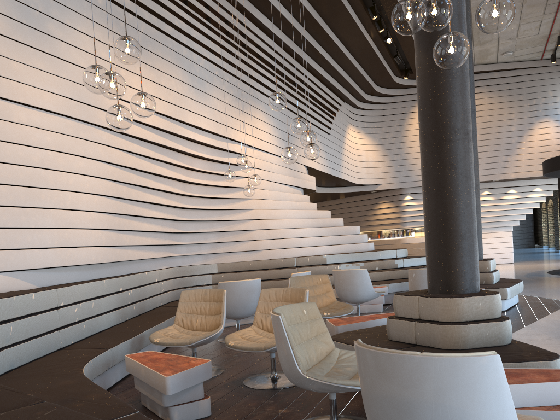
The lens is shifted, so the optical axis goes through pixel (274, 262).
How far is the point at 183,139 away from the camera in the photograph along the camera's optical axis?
21.8ft

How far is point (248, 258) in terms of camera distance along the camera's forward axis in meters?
8.43

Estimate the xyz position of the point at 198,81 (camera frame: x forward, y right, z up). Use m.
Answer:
(6.84, -1.07, 2.56)

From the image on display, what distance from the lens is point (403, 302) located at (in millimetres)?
3647

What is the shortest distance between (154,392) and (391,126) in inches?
546

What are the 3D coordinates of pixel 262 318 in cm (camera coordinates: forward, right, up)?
(436, -11, -51)

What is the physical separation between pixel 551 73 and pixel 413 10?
15.0m

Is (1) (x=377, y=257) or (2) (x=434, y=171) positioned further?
(1) (x=377, y=257)

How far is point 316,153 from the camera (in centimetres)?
474

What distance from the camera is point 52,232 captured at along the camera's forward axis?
4410mm

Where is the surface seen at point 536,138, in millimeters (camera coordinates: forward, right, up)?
(14565, 7925, 3748)

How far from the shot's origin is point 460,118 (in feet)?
11.4

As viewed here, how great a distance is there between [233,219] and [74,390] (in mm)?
5548

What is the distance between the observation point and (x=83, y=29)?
488 cm

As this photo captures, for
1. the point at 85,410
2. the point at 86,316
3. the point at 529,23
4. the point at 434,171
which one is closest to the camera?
the point at 85,410

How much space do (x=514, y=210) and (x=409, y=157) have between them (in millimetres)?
4124

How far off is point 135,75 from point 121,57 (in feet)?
9.41

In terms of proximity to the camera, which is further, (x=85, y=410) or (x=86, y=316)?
(x=86, y=316)

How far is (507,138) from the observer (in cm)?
1472

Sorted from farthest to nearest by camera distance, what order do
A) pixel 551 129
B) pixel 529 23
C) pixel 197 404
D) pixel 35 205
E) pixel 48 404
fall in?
pixel 551 129
pixel 529 23
pixel 35 205
pixel 197 404
pixel 48 404

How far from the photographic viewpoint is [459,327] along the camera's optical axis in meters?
3.28

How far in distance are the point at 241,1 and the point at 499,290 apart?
20.4 ft

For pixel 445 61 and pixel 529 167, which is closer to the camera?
pixel 445 61
